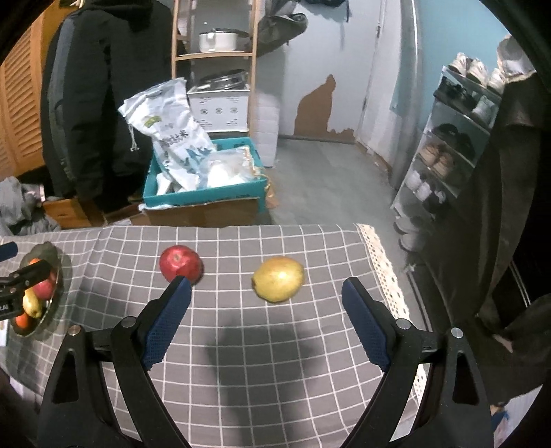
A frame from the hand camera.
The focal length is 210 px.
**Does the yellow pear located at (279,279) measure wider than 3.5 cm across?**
yes

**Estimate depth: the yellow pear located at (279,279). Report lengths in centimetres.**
about 30.1 cm

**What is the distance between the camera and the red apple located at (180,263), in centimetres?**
about 30.6 cm

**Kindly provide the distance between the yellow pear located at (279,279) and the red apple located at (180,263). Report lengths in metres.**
about 0.152 m

